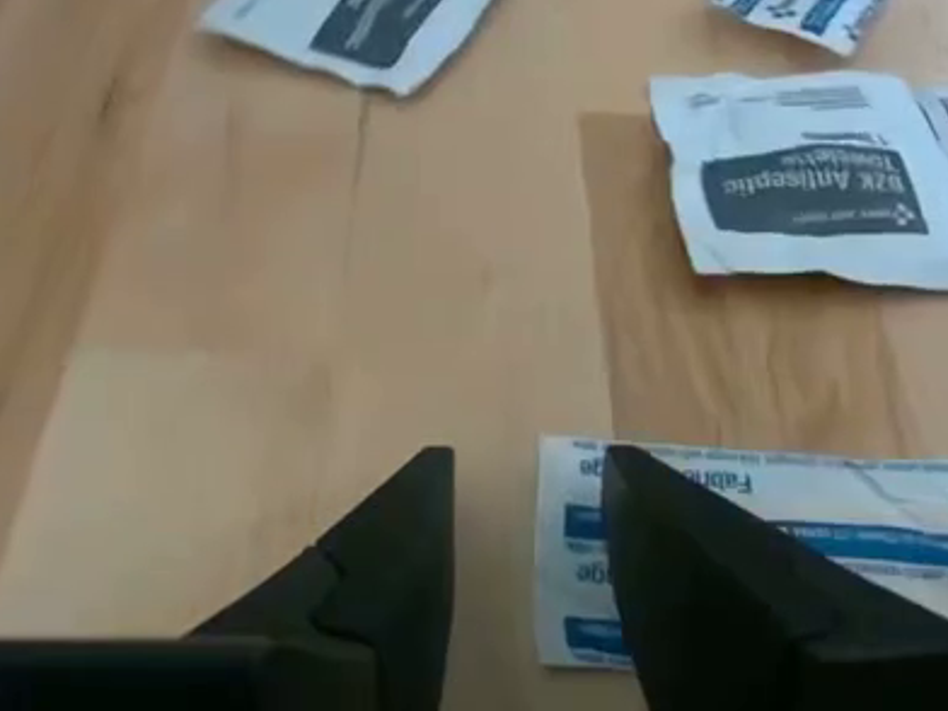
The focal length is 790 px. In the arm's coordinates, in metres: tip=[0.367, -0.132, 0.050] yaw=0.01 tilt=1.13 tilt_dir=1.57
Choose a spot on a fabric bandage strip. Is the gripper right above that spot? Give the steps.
Fabric bandage strip: pixel (893, 559)
Going straight down, the gripper lands at: (532, 504)
Error right in the image ≈ 0.050 m
Error up in the image ≈ -0.008 m
Image right, in the arm's axes = (cos(yaw), sin(yaw)) = (cos(0.01), sin(0.01)) = (1.000, 0.010)
Image up, in the arm's axes = (-sin(yaw), cos(yaw)) = (-0.010, 1.000)
Move = error right × image right + error up × image up = 0.050 × (1.000, 0.010) + (-0.008) × (-0.010, 1.000) = (0.050, -0.007) m
Target = tip + move = (0.367, -0.132) + (0.050, -0.007) = (0.417, -0.139) m
Distance to move = √(0.050² + (-0.007)²) = 0.050 m
Lined up (within 0.02 m)? 0.050 ≥ 0.02, so no
